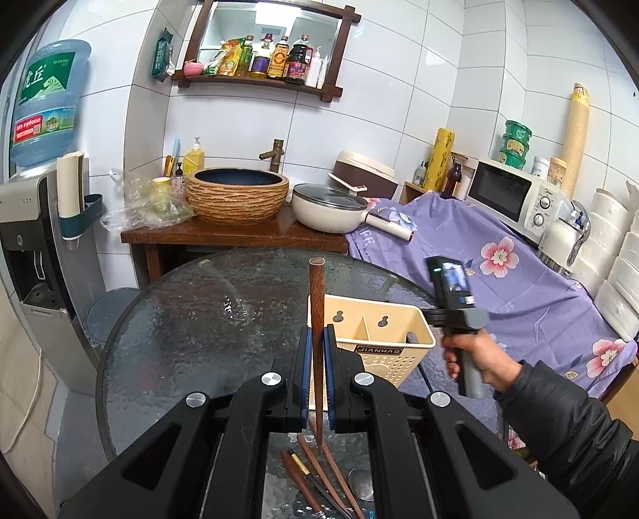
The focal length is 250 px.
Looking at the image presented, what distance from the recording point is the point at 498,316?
627 millimetres

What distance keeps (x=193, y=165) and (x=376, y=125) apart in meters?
0.91

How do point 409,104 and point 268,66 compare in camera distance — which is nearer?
point 268,66

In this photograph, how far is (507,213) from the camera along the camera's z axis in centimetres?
77.7

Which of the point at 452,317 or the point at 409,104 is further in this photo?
the point at 409,104

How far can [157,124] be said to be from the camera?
725mm

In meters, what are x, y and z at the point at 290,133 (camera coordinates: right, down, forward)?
(-0.131, -0.631, 1.014)

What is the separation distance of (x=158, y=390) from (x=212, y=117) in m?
1.08

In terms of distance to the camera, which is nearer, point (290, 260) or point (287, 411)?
point (287, 411)

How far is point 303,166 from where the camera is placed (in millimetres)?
1118

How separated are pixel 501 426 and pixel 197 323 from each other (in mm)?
599

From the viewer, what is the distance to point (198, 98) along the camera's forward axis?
31.51 inches

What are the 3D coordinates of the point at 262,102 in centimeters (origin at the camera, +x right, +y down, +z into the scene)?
(-25.2, -75.0, 89.8)

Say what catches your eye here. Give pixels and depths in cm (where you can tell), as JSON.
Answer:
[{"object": "brown wooden chopstick", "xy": [316, 304], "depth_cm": 11.3}, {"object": "glass worktop", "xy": [200, 319]}, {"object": "beige utensil holder", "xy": [380, 339]}]

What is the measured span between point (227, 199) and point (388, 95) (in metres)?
0.99

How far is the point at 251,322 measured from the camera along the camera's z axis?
43.8cm

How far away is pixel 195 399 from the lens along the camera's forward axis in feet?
0.21

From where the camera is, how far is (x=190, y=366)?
31.9 centimetres
